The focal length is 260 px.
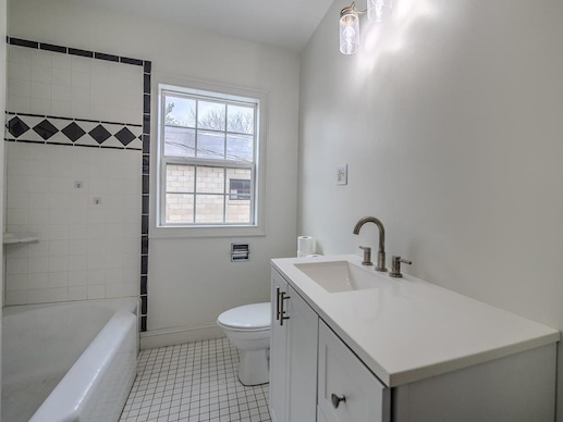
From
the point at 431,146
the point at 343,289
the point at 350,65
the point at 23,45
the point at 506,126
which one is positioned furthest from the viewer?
the point at 23,45

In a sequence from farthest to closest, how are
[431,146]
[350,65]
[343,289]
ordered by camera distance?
[350,65]
[343,289]
[431,146]

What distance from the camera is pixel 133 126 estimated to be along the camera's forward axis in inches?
82.7

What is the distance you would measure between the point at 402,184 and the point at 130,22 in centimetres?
235

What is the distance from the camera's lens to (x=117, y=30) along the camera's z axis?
2.07 m

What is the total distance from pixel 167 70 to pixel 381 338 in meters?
2.39

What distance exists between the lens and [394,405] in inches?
18.9

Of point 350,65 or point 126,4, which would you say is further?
point 126,4

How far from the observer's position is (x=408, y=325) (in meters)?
0.64

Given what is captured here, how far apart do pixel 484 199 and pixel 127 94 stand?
238 centimetres

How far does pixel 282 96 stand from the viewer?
2381 mm

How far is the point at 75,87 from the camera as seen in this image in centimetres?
201

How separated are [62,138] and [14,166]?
0.33 meters

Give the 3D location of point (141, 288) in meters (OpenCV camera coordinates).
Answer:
(-1.06, 0.60, 2.17)

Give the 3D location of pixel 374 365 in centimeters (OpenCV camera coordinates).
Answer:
(19, 30, 51)

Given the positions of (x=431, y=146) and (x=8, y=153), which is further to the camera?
(x=8, y=153)

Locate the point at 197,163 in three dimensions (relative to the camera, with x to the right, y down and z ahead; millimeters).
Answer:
(-693, -409, 2305)

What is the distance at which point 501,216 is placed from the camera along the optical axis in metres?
0.72

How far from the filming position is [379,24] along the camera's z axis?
1.25m

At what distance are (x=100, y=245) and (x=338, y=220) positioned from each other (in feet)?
5.77

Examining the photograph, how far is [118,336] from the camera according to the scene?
1.56 m

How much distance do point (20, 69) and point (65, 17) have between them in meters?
0.48

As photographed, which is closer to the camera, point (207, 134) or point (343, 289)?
point (343, 289)
